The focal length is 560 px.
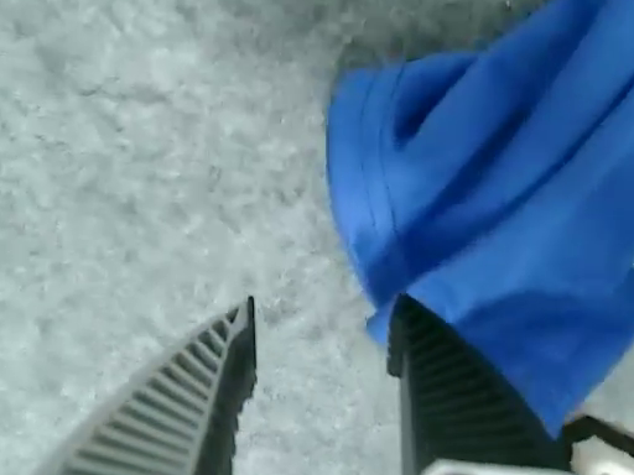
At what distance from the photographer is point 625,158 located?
184mm

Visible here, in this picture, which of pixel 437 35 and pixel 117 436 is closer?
pixel 117 436

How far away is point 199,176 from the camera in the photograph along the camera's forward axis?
0.188 meters

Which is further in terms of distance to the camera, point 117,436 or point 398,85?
point 398,85

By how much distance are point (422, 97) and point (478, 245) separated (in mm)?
53

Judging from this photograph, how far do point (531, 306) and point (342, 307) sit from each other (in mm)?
66

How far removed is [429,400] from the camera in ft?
0.316

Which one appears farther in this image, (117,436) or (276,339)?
(276,339)

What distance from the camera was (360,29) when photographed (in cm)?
17.3

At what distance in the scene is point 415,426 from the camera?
0.091m

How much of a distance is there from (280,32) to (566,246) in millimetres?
118

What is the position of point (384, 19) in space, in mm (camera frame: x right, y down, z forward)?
(21, -67, 172)

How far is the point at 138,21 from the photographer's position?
168 millimetres

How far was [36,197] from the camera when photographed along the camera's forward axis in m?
0.188

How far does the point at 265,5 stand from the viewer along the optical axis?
6.62 inches

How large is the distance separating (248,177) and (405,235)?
0.057 meters

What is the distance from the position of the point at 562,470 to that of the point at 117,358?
173mm

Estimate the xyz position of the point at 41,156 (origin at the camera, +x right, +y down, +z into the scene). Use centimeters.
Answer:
(-9.1, -2.7, 18.2)

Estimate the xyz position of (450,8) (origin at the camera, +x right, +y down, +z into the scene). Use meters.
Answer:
(0.041, -0.070, 0.173)

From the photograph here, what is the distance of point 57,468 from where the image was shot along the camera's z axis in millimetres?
80

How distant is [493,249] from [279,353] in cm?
8.7
